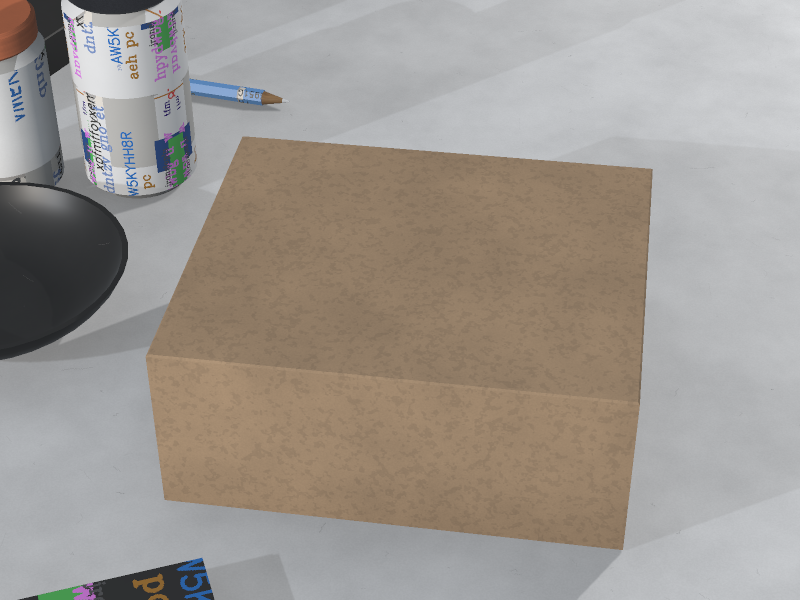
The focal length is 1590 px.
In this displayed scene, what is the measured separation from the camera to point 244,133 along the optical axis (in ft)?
3.051

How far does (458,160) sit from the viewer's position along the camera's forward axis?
75.4cm

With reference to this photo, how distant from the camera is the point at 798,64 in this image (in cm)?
99.2

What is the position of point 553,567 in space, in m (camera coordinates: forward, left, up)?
(0.660, -0.064, -0.111)

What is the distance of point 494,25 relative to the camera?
1034mm

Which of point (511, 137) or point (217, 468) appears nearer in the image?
point (217, 468)

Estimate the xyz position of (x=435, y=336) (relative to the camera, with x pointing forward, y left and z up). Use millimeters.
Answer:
(650, -14, -15)

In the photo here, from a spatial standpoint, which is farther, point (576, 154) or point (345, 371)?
point (576, 154)

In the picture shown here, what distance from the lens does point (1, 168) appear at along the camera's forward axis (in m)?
0.848

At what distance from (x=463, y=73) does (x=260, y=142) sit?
0.250m

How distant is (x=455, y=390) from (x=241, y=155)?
0.194 m

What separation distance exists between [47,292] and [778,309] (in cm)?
36.7

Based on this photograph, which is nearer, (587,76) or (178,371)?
(178,371)

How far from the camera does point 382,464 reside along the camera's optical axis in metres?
0.657

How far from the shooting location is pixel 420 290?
2.211 feet

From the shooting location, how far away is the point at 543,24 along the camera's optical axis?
103.4cm

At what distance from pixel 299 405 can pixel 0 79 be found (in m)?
0.285
